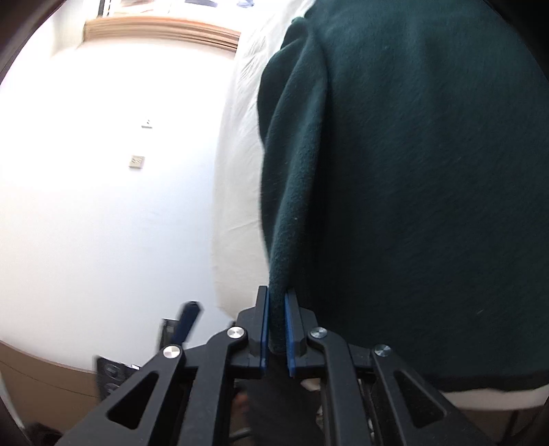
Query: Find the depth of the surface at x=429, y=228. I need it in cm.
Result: 9.5 centimetres.
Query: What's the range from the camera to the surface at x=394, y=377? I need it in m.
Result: 0.051 metres.
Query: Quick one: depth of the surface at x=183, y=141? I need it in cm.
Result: 123.8 centimetres.
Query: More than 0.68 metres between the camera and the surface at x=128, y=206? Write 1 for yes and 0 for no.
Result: 1
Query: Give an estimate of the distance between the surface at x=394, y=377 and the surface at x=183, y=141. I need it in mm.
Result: 1529 millimetres.
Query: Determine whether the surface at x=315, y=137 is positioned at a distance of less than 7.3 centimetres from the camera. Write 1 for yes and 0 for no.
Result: 0
